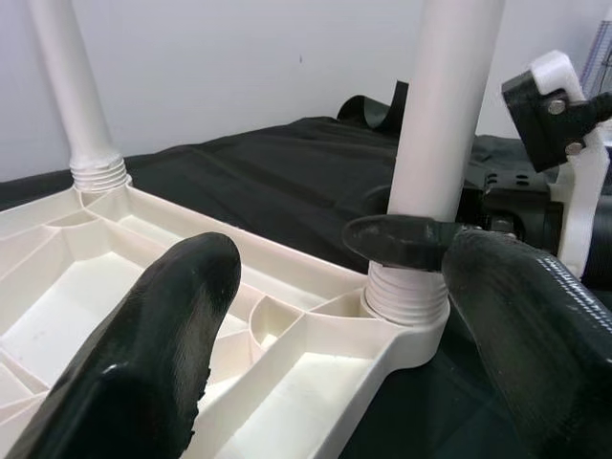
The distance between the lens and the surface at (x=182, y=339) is 65 millimeters.
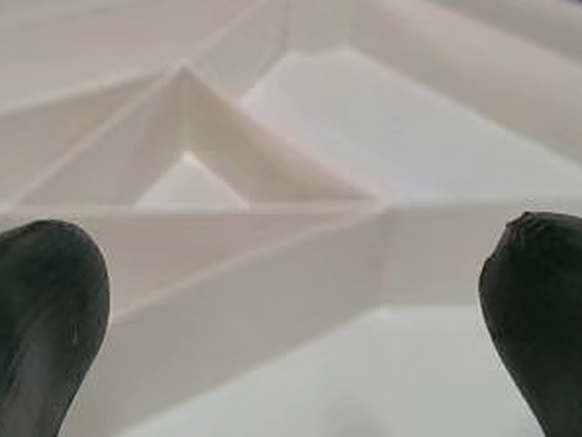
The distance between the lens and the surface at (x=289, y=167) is 249 millimeters.
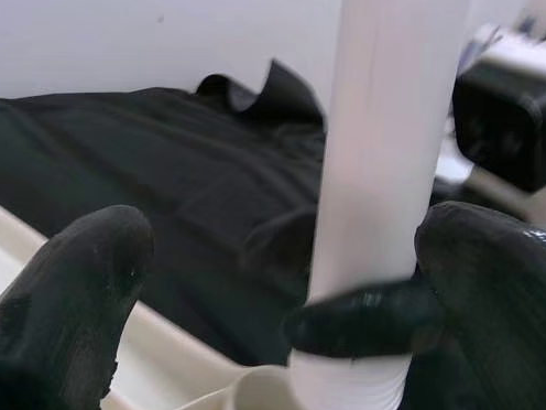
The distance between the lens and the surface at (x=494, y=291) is 77 millimeters.
